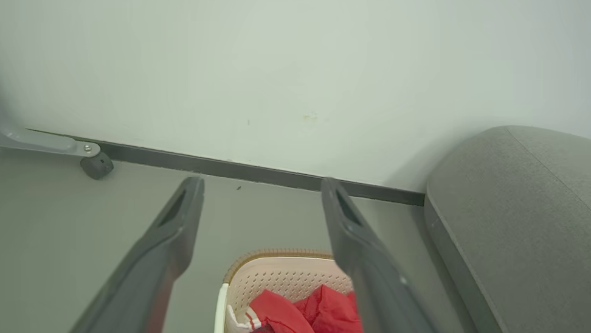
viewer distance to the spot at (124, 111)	60 centimeters
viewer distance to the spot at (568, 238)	46 centimeters
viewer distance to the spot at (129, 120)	61 centimeters
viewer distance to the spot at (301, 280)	51 centimeters
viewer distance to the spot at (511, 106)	67 centimeters
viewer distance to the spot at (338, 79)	60 centimeters
